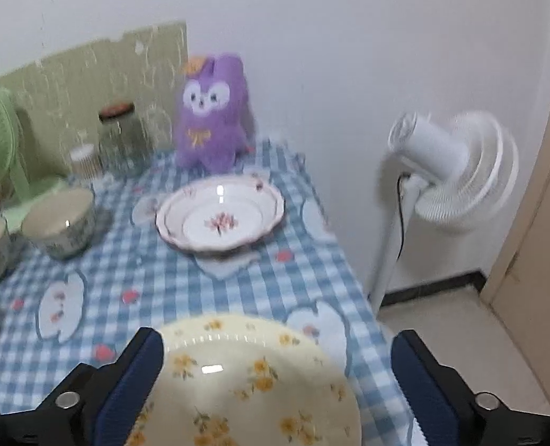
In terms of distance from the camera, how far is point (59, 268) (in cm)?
39.4

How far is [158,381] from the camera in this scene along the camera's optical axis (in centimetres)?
23.9

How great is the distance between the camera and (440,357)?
3.270 feet

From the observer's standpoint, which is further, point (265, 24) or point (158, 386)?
point (265, 24)

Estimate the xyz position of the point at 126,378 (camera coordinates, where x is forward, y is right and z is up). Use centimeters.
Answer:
(7.8, -4.2, -4.3)

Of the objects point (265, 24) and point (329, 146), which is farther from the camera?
point (329, 146)

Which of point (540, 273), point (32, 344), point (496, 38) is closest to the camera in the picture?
point (32, 344)

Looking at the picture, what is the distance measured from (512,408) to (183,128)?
130.2 centimetres

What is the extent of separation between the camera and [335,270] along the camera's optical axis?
37.6 centimetres

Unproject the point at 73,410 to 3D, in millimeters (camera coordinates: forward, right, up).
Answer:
(61, -51, -47)

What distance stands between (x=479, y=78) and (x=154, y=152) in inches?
32.95

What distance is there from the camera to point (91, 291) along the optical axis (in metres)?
0.359

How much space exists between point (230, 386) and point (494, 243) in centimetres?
122.5

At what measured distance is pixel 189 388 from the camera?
0.243 metres

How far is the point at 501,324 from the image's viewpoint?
1.062m

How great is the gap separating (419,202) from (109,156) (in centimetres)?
64.7

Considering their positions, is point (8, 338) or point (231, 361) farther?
point (8, 338)

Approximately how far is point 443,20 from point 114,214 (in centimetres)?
81.0

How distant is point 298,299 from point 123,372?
0.904 feet

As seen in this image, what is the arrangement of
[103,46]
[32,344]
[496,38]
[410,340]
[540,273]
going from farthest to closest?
[540,273] > [496,38] > [103,46] > [32,344] > [410,340]

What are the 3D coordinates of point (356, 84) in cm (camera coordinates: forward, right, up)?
(66.3, 18.0, 30.9)

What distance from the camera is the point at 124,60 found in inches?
21.12

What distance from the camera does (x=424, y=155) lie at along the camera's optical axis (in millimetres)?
576
